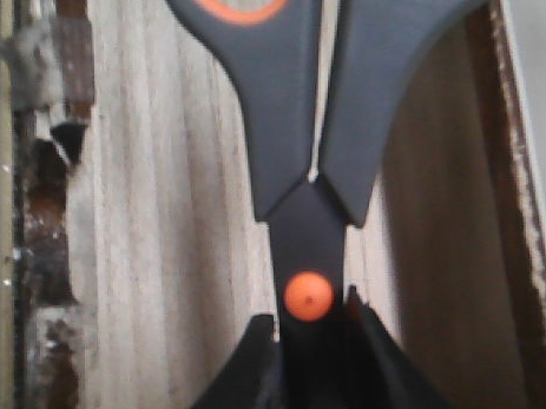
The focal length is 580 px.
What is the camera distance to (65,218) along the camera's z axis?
0.455ft

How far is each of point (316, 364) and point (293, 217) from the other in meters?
0.029

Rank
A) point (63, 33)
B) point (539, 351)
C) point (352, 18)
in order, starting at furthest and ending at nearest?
point (539, 351)
point (63, 33)
point (352, 18)

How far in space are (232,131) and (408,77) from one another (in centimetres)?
12.3

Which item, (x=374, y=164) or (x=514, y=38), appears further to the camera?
(x=514, y=38)

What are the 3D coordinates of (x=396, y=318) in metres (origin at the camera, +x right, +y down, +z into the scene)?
(0.054, 0.050, 0.250)

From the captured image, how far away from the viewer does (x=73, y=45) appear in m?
0.131

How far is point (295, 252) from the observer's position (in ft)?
0.376

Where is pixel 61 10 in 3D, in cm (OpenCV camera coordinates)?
(-4.6, -4.3, 13.1)

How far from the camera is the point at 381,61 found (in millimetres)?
106

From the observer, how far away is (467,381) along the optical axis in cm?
26.2

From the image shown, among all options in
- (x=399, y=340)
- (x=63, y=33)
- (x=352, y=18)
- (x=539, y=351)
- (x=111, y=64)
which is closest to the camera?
(x=352, y=18)

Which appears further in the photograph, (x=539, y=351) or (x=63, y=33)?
(x=539, y=351)

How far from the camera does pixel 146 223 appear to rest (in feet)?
0.659

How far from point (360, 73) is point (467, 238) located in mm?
193

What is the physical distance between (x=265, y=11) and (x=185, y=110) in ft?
0.369

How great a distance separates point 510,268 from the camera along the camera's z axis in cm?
17.9

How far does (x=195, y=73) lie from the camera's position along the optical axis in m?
0.220

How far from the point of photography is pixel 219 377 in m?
0.089

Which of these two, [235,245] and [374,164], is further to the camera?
[235,245]

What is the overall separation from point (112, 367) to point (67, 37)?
105mm

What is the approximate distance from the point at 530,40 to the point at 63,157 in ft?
0.470

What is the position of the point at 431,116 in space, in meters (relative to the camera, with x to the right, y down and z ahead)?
(0.078, -0.044, 0.283)
